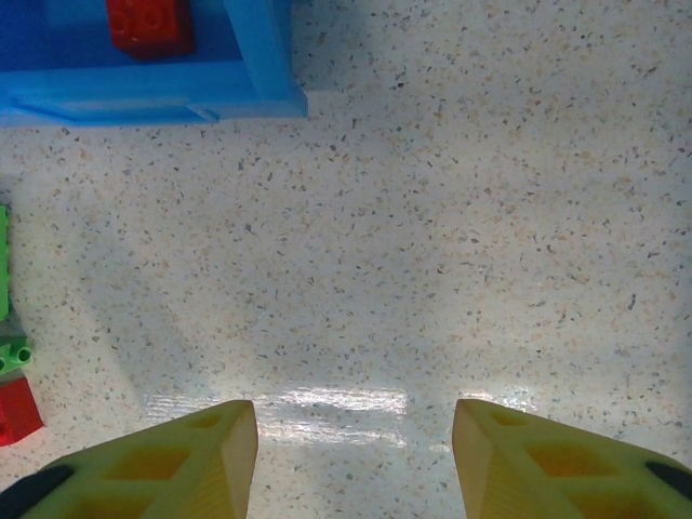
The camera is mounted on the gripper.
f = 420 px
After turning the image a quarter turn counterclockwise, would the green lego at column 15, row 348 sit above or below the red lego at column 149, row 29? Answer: below
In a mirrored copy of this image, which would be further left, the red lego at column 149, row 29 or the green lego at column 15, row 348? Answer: the red lego
